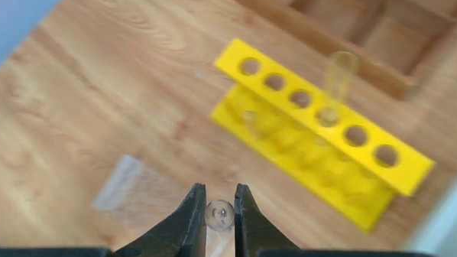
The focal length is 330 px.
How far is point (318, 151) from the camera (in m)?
0.382
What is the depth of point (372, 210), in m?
0.355
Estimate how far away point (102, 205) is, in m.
0.429
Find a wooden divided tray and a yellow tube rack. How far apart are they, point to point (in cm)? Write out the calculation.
Wooden divided tray: pixel (388, 21), depth ≈ 41.5 cm
Yellow tube rack: pixel (361, 157), depth ≈ 29.6 cm
Offset across the image ≈ 18.8 cm
Depth offset = 41.5 - 29.6 = 11.9 cm
Total distance = √(offset across the image² + depth offset²) = √(18.8² + 11.9²) = 22.2 cm
